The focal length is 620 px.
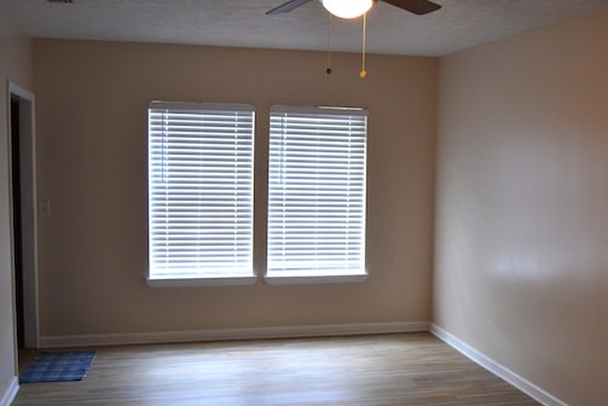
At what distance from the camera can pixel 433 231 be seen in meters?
5.73

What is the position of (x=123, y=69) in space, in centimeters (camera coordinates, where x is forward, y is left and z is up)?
(515, 147, 109)

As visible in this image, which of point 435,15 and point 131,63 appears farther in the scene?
point 131,63

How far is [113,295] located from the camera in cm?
524

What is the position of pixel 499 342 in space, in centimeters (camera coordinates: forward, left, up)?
(457, -148, -105)

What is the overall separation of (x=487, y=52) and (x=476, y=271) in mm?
1724

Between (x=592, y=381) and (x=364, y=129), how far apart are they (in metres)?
2.89

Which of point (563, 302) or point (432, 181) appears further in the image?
point (432, 181)

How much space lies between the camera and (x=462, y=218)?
518 cm

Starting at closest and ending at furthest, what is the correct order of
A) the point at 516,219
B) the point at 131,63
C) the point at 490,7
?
1. the point at 490,7
2. the point at 516,219
3. the point at 131,63

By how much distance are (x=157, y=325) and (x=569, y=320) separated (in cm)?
332

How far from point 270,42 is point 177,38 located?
0.73m

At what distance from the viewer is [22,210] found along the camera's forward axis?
492 centimetres

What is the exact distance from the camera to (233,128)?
17.5 feet

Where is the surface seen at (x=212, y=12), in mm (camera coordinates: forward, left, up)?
(3980, 580, 1204)

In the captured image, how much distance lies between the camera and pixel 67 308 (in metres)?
5.18

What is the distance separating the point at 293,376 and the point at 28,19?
308 cm

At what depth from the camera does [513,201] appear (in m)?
4.39

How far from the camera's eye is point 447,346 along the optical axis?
209 inches

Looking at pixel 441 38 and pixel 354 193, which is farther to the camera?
pixel 354 193

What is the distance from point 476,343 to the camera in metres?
4.92

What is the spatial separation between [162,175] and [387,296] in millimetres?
2299

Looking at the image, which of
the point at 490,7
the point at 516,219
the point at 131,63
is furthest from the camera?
the point at 131,63
